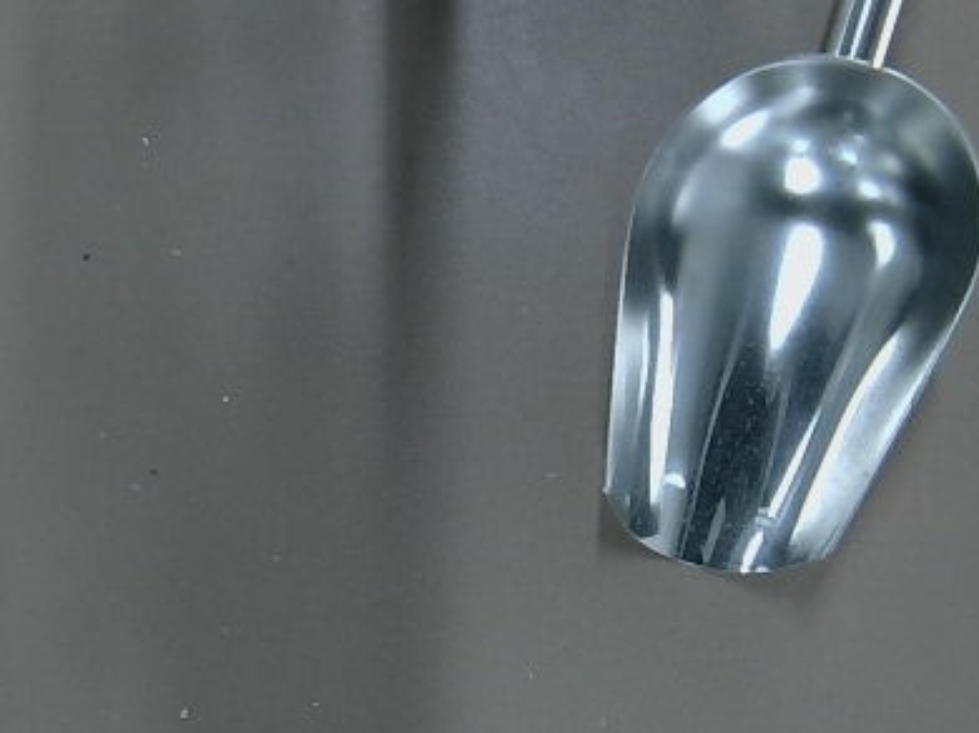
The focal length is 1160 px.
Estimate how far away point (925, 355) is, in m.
0.329
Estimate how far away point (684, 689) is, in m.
0.361
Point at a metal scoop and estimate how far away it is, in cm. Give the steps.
Location: (807, 222)
Edges: (632, 214), (974, 270)
Size in the image = √((974 - 632)² + (270 - 214)²) = 347 px
Actual size ≈ 9.5 cm
Depth = focal length × actual size / size in the image = 1160 × 9.5 / 347 = 31.8 cm
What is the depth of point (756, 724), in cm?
35.9
